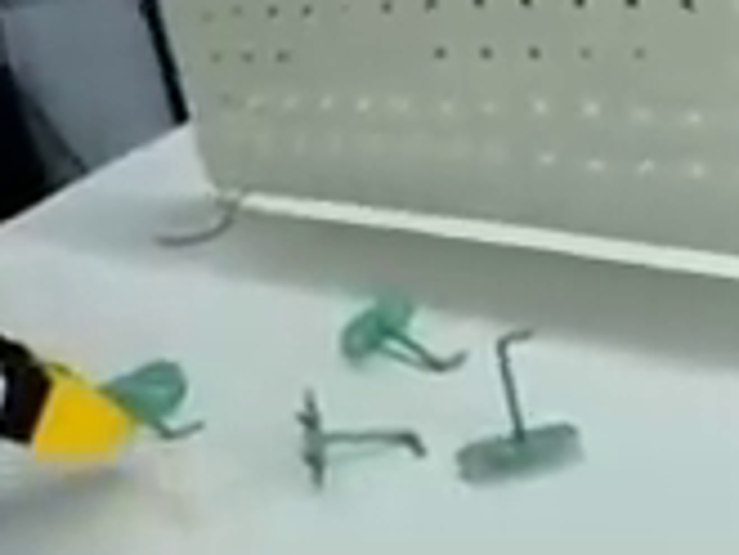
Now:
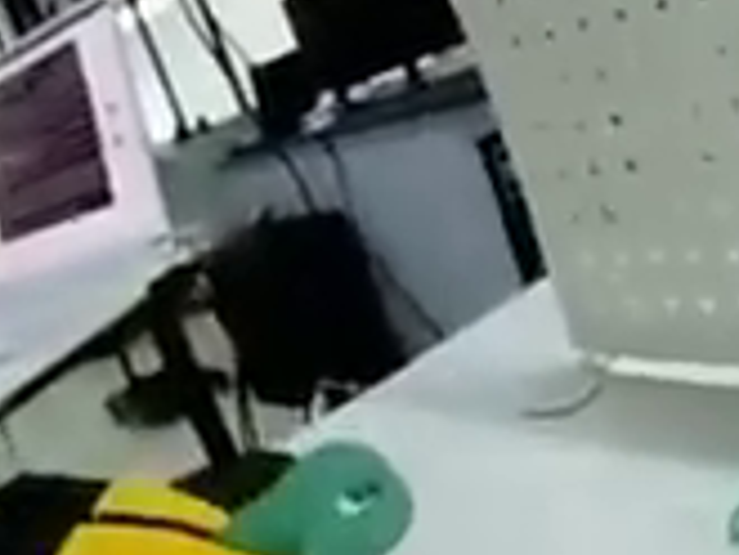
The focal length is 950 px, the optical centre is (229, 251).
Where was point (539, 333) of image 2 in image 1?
[178, 169]
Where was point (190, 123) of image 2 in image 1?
out of view
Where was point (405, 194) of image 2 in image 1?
[64, 48]
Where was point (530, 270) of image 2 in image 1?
[177, 116]
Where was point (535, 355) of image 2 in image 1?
[171, 189]
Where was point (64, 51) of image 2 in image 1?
out of view
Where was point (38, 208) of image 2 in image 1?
out of view
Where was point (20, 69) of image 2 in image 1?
out of view
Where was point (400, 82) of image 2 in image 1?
out of view
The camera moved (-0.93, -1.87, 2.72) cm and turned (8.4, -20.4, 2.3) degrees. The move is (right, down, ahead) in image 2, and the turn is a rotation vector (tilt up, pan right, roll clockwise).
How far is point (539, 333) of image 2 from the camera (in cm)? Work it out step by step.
In image 1: (178, 169)
Lens distortion: too large to triangulate
Depth ≈ 64.4 cm
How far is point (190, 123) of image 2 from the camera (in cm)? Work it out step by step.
In image 1: out of view, so can't triangulate
Depth ≈ 609.7 cm
